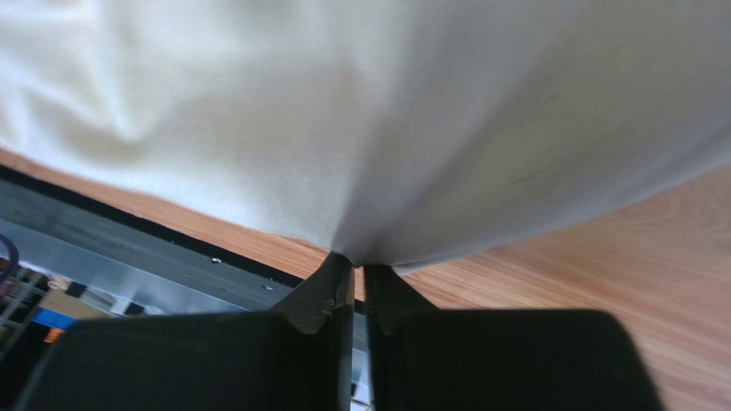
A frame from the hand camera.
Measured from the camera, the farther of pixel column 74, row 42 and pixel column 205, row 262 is pixel column 205, row 262.
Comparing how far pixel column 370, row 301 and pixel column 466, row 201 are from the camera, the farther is pixel column 466, row 201.
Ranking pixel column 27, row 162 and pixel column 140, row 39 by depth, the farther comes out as pixel column 27, row 162.
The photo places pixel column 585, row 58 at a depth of 3 in.
